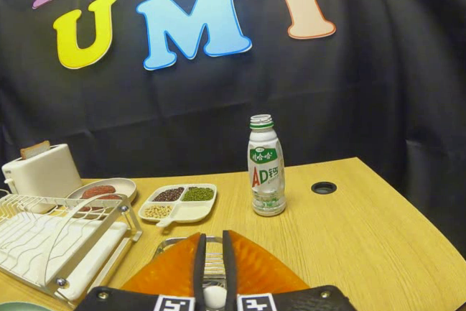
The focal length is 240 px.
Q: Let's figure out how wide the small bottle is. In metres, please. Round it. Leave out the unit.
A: 0.06
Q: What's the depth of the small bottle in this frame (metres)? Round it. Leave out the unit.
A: 0.37
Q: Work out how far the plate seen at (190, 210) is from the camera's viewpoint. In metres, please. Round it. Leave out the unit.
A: 0.45
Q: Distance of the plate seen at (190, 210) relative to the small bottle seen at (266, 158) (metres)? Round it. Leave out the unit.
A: 0.20
